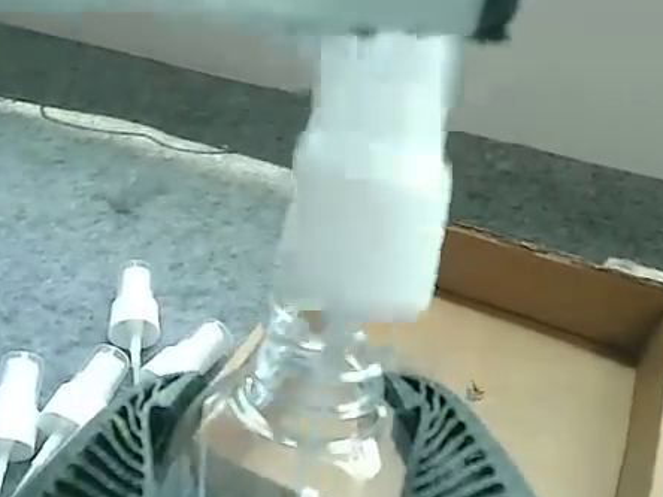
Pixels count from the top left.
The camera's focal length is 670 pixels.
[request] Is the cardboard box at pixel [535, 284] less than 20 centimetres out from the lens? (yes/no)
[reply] No.
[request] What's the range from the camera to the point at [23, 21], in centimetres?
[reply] 59.7 centimetres.
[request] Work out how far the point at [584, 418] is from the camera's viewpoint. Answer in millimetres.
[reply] 287 millimetres.
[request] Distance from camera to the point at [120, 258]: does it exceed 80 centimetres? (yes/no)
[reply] No.
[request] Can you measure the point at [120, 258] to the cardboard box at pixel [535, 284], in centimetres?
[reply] 21.4 centimetres.
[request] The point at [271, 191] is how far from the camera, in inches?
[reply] 16.3 inches.
